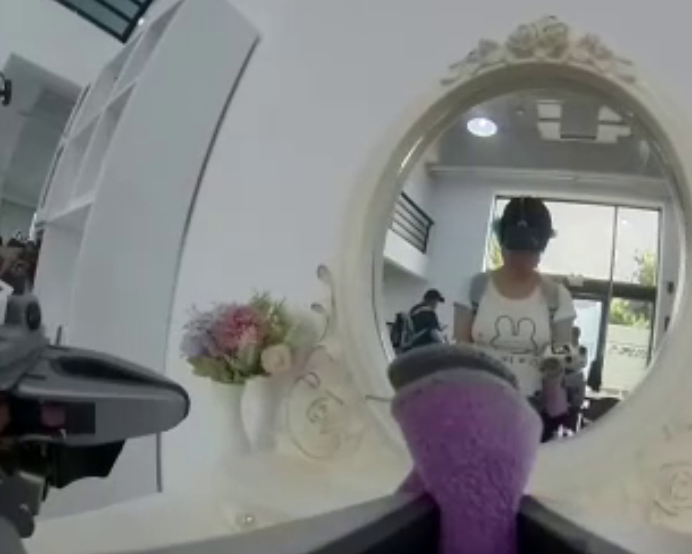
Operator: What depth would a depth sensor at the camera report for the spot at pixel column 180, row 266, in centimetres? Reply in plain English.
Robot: The range from the camera to the spot at pixel column 180, row 266 is 95.7 cm.
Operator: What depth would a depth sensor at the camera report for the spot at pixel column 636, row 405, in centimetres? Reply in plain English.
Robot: The range from the camera to the spot at pixel column 636, row 405 is 27.2 cm.
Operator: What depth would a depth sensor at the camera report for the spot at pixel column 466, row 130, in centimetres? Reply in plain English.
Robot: The range from the camera to the spot at pixel column 466, row 130 is 54.2 cm.
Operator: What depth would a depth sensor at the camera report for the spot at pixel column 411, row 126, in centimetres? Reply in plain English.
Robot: The range from the camera to the spot at pixel column 411, row 126 is 54.7 cm.
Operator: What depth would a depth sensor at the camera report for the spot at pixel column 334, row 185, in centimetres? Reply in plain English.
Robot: The range from the camera to the spot at pixel column 334, row 185 is 65.1 cm.
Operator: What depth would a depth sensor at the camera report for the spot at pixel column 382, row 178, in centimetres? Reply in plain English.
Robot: The range from the camera to the spot at pixel column 382, row 178 is 55.7 cm.
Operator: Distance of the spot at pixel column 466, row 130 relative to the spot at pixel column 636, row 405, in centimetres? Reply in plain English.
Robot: The distance from the spot at pixel column 636, row 405 to the spot at pixel column 466, row 130 is 49.8 cm.
